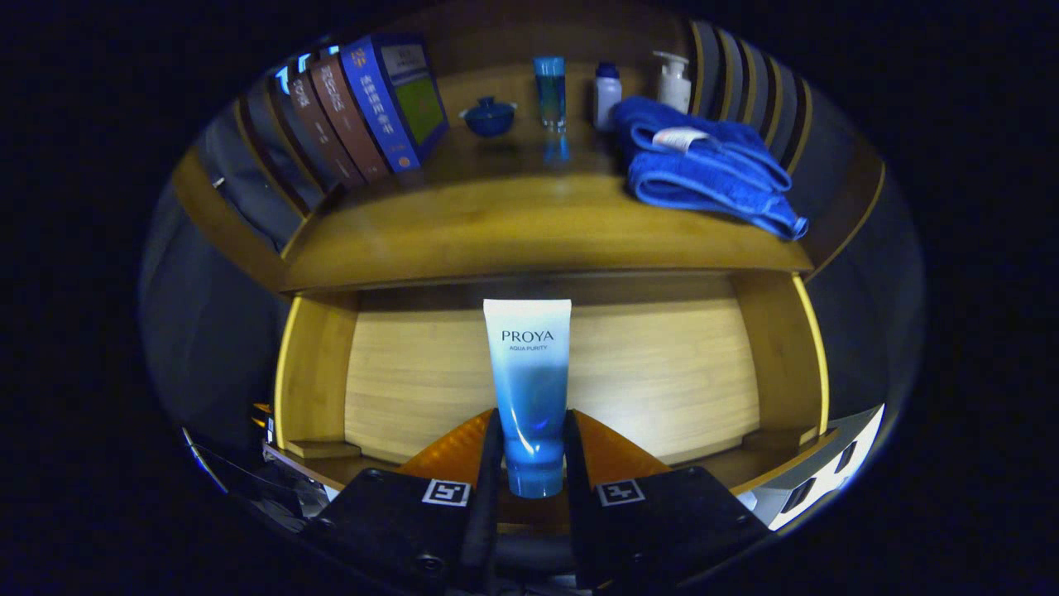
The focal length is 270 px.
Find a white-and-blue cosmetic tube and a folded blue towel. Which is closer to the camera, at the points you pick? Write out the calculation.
White-and-blue cosmetic tube: pixel (527, 389), depth ≈ 12.1 cm
Folded blue towel: pixel (703, 161), depth ≈ 14.5 cm
Compare the depths: 12.1 < 14.5
Closer: white-and-blue cosmetic tube
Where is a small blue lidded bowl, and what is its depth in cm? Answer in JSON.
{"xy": [490, 115], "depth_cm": 23.4}
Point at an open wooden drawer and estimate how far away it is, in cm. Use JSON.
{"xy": [315, 372], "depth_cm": 21.3}
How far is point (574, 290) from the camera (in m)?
0.297
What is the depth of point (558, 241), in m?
0.187
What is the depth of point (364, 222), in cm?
22.6
